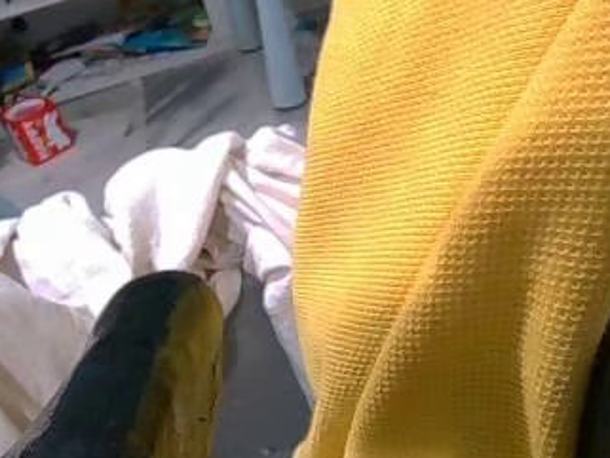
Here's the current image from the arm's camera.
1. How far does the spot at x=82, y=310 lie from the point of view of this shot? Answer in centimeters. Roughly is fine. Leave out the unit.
29
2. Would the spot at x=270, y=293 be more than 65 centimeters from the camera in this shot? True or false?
False
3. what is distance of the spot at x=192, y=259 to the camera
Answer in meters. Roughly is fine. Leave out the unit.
0.34
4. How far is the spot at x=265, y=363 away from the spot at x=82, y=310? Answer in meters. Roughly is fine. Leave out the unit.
0.12
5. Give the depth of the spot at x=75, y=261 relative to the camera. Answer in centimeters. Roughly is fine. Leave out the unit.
30
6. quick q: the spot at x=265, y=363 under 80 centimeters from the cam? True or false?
True
